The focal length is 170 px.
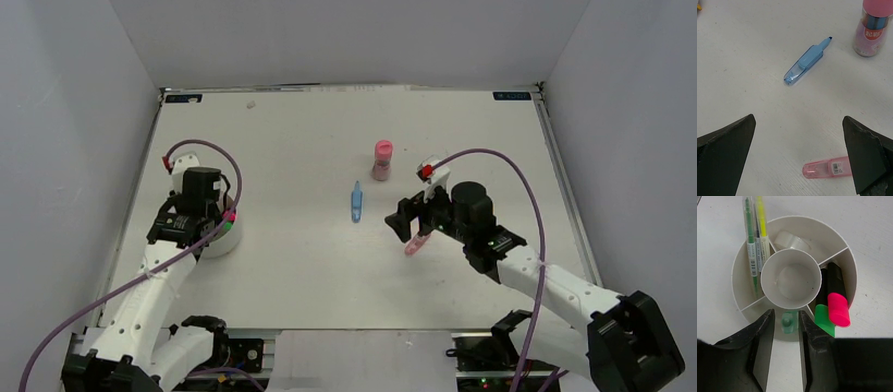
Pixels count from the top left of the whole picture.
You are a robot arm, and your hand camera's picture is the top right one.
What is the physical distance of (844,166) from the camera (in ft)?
0.732

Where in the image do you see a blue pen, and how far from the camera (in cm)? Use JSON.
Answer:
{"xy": [805, 63], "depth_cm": 28.4}

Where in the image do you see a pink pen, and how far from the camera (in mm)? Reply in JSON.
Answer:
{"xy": [828, 168], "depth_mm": 227}

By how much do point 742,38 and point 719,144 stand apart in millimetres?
304

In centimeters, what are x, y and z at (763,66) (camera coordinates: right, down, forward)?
(-5.9, -5.9, 31.7)

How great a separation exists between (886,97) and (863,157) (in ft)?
0.619

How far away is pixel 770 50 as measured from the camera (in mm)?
325

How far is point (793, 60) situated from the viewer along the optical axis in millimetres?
307

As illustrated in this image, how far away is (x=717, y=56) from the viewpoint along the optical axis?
34.9 cm

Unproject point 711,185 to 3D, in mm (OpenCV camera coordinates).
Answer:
(-42, 44, 85)

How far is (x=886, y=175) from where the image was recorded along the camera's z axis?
68mm

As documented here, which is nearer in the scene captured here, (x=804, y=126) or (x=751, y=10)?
(x=804, y=126)

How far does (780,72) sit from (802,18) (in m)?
0.124

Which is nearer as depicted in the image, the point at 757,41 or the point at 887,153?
the point at 887,153

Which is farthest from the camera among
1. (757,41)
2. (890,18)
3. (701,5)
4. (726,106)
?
(701,5)

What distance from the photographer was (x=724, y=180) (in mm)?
98

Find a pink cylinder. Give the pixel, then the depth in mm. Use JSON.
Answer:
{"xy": [875, 27], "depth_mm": 211}

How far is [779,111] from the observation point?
0.926 feet

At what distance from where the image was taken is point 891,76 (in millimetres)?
258

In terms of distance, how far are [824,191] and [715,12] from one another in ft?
1.401
